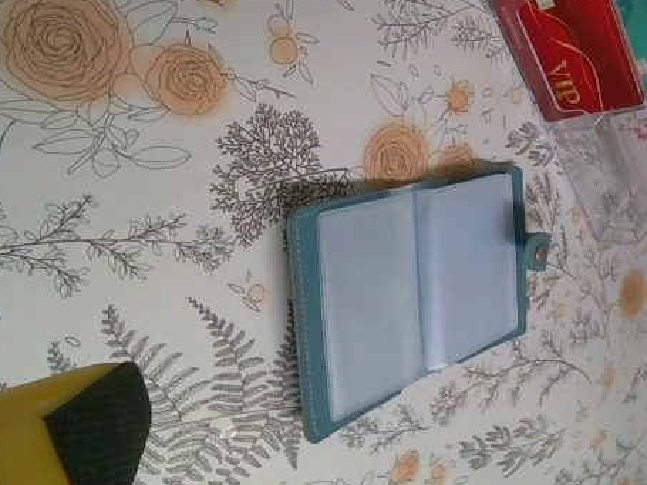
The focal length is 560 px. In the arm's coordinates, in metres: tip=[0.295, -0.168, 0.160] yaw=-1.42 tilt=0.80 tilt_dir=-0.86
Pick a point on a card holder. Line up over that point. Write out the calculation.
Card holder: pixel (410, 275)
Going straight down, the gripper lands at: (154, 263)
Error right in the picture ~ 0.116 m
Error up in the picture ~ -0.022 m
Picture right, in the arm's axes = (cos(yaw), sin(yaw)) = (cos(-1.42), sin(-1.42)) = (0.150, -0.989)
Picture up, in the arm's axes = (-sin(yaw), cos(yaw)) = (0.989, 0.150)
Move = error right * picture right + error up * picture up = 0.116 * (0.150, -0.989) + (-0.022) * (0.989, 0.150) = (-0.004, -0.118) m
Goal = tip + move = (0.295, -0.168) + (-0.004, -0.118) = (0.291, -0.286) m
Length of the move = sqrt((-0.004)**2 + (-0.118)**2) = 0.118 m
Lined up already (within 0.02 m)? 0.118 >= 0.02, so no
